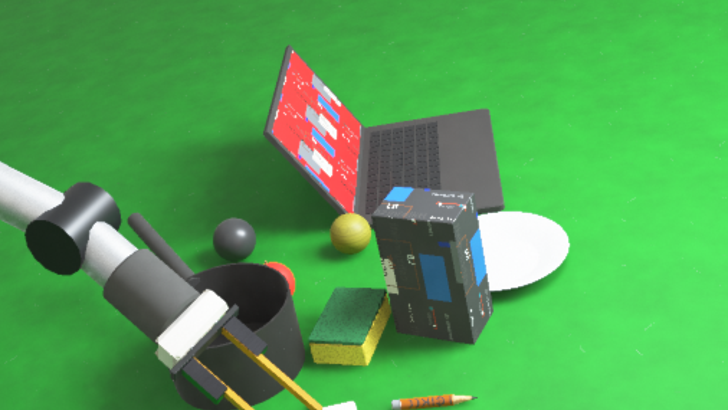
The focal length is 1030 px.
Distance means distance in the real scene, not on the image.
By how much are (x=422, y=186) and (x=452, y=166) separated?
67 mm

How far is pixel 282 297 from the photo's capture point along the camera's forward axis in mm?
1277

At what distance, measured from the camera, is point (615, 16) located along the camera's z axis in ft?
6.484

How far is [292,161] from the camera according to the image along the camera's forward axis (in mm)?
1430

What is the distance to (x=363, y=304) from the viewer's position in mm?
1267

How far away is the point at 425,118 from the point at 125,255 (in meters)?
0.835

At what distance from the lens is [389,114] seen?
1.802 metres

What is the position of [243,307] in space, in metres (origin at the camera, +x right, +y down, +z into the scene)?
(-0.154, 0.131, 1.322)

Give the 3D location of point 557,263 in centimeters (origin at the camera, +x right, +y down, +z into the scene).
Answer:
(23.7, 7.2, 129.1)

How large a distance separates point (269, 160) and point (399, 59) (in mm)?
405

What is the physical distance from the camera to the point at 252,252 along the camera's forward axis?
1492 millimetres

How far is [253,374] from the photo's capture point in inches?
46.41

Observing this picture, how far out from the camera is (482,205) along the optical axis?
57.55 inches

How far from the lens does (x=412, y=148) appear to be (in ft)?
5.399

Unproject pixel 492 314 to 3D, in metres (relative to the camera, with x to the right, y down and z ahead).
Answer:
(0.155, 0.132, 1.264)
